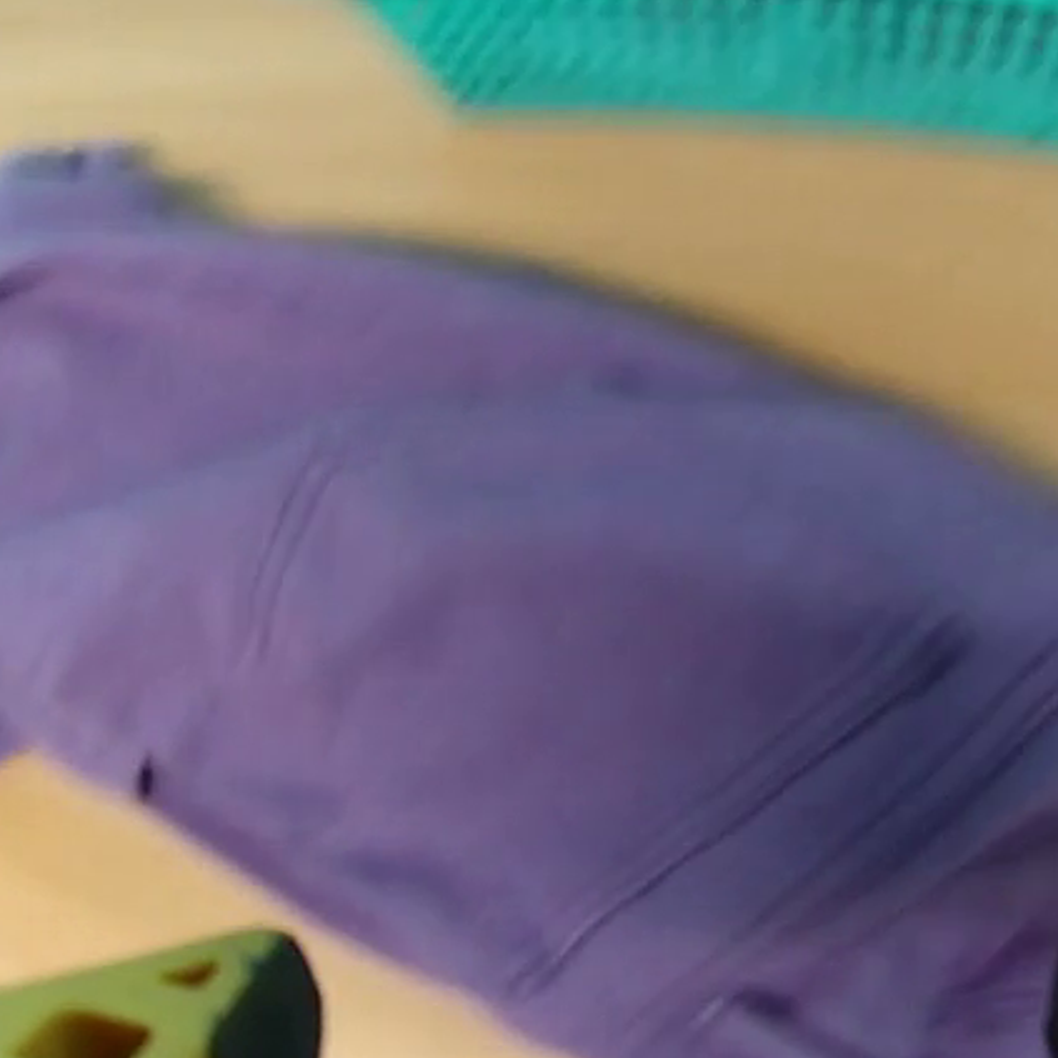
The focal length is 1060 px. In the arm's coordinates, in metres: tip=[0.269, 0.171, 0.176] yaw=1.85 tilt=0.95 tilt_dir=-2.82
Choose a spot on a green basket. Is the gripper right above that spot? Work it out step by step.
Green basket: at (799, 21)
Going straight down, the gripper lands at: (746, 983)
Offset right in the picture: about 0.025 m
Offset up in the picture: about 0.251 m
Picture right, in the arm's axes = (cos(yaw), sin(yaw)) = (cos(1.85), sin(1.85)) = (-0.276, 0.961)
Picture up, in the arm's axes = (-sin(yaw), cos(yaw)) = (-0.961, -0.276)
Move = offset right * picture right + offset up * picture up = 0.025 * (-0.276, 0.961) + 0.251 * (-0.961, -0.276) = (-0.248, -0.045) m
New position = tip + move = (0.269, 0.171) + (-0.248, -0.045) = (0.021, 0.126) m
Distance to move = sqrt((-0.248)^2 + (-0.045)^2) = 0.252 m
Lined up (within 0.02 m)? 0.252 >= 0.02, so no
